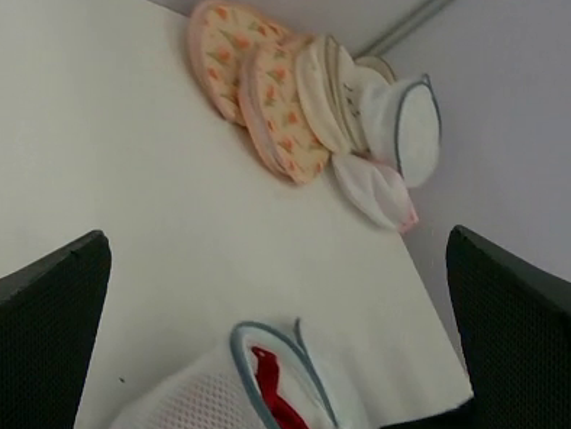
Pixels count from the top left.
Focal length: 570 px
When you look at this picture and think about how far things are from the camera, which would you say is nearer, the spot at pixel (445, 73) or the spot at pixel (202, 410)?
the spot at pixel (202, 410)
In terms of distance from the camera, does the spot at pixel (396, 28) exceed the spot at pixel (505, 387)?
yes
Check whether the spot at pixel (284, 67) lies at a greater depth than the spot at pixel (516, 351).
yes
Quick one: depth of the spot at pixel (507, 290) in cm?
roughly 10.9 centimeters
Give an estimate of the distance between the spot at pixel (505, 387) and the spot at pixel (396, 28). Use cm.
roughly 96.5 centimeters
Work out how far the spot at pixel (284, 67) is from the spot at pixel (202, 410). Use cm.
roughly 54.0 centimeters
